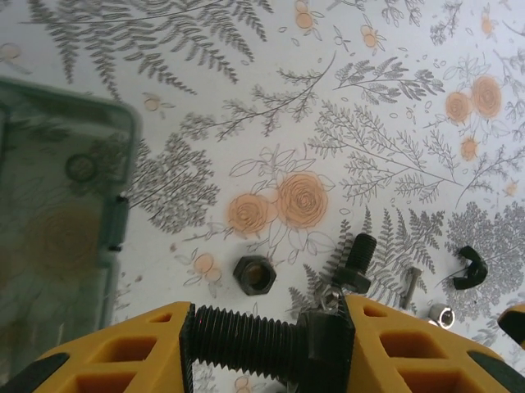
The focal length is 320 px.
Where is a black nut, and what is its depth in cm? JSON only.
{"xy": [254, 273], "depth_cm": 20.9}
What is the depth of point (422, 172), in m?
0.27
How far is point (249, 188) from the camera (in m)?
0.21
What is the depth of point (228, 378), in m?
0.21
